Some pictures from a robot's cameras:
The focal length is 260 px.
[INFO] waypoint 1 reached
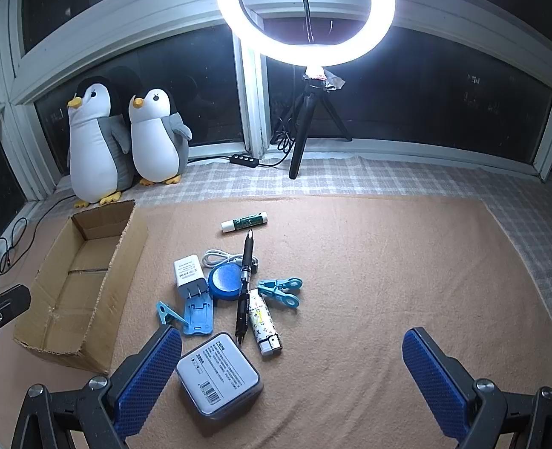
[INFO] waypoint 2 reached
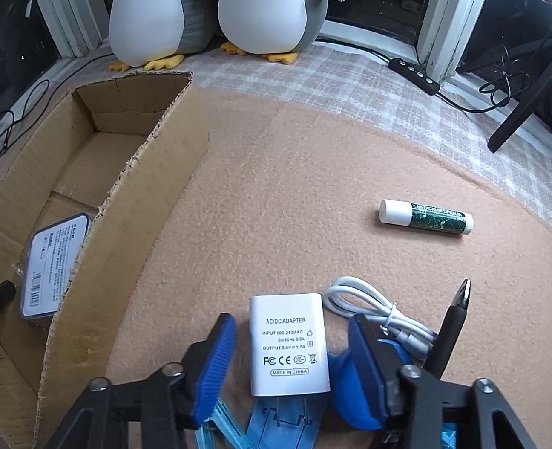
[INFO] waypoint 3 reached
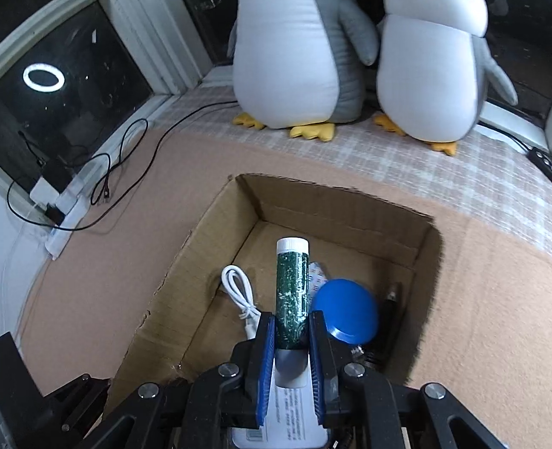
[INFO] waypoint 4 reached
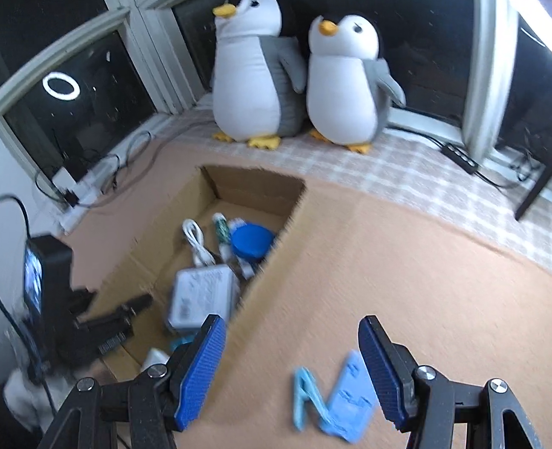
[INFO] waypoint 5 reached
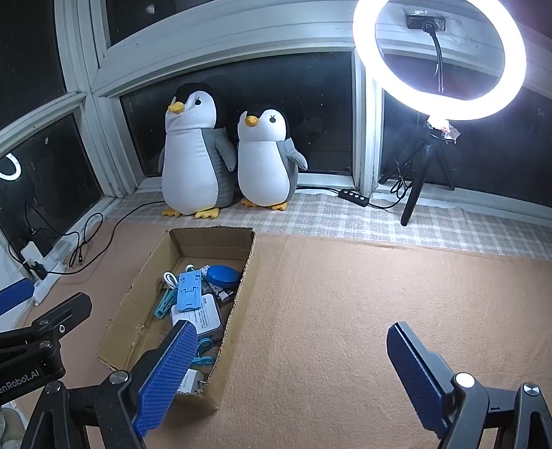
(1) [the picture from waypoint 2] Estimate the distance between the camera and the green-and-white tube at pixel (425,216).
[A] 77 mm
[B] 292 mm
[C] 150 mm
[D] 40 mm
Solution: C
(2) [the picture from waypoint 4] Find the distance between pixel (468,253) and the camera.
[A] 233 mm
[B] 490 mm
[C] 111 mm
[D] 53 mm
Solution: A
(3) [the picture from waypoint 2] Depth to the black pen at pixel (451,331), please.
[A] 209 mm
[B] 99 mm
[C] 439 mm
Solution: B
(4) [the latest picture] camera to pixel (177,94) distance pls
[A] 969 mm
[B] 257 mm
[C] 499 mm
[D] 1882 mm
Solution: C
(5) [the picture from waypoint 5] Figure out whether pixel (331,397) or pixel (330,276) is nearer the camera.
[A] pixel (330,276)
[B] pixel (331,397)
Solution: B
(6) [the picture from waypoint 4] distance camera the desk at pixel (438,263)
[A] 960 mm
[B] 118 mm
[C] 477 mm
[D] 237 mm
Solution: D
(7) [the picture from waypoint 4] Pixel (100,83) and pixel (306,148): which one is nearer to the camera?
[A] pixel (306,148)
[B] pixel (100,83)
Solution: A
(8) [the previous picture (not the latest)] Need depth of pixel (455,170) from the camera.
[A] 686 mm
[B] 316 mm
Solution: B
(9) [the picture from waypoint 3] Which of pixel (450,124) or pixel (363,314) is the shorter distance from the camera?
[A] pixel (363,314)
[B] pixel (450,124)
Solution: A
